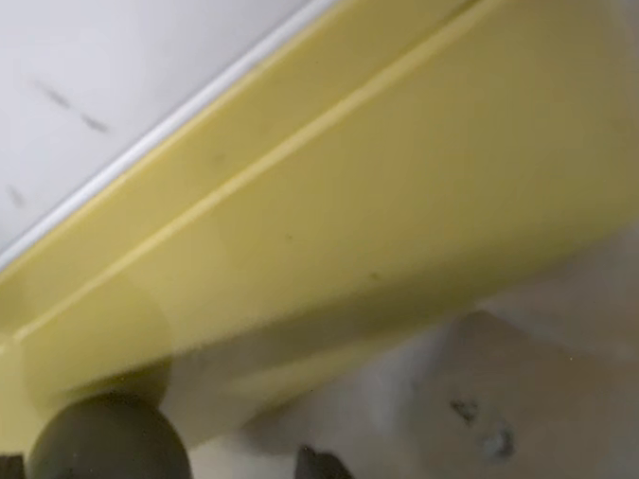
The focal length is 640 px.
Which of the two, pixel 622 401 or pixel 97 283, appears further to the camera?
pixel 622 401

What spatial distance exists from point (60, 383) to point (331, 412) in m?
0.054

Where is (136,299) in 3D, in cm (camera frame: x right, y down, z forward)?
(-2.4, 0.8, 8.5)

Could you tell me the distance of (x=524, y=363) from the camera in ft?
0.398

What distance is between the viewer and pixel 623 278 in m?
0.119

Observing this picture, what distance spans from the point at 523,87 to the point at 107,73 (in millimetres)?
46

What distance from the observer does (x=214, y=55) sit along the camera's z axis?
0.058 m

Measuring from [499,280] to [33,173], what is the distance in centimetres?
7.8

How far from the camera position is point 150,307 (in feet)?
0.288

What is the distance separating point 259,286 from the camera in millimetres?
92

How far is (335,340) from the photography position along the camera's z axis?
0.374ft

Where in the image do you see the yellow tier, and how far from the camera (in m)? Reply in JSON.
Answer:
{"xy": [333, 183], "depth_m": 0.079}

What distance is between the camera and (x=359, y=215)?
0.086 metres

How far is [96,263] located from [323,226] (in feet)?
0.095

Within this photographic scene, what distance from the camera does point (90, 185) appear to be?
0.066 meters

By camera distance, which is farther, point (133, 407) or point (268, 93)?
point (133, 407)

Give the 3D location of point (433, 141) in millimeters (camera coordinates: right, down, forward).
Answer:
(12, -11, 79)
